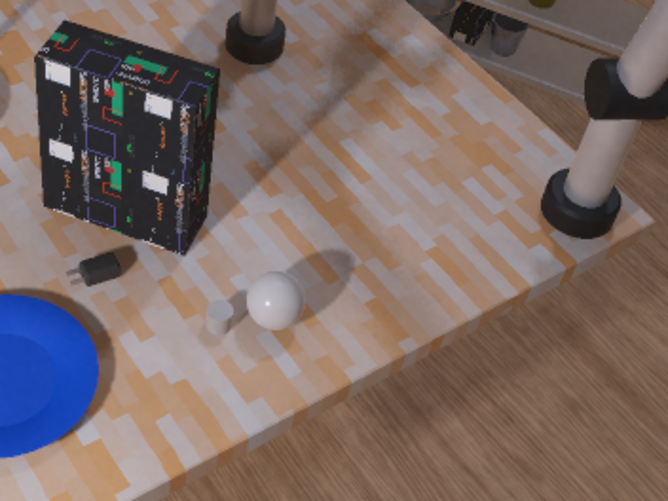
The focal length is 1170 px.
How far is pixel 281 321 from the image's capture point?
3.665 ft

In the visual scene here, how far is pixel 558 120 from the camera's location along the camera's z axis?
258.0cm

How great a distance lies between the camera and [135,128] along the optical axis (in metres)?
1.079

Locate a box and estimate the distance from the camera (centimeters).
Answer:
(126, 135), 109.1 centimeters

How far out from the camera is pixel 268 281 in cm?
111.6

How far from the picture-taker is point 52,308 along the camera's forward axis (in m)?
1.109

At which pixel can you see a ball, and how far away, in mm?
(276,300), 1109 mm

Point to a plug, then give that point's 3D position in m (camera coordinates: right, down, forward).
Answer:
(97,270), at (-0.232, 0.020, 1.141)

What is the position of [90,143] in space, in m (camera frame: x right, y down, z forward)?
(-0.235, -0.103, 1.114)

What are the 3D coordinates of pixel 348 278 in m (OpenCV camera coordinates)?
(0.014, 0.028, 1.205)

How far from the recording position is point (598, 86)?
1.162 metres

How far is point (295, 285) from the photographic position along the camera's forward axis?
1.122 meters

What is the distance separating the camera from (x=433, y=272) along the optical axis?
4.024 feet
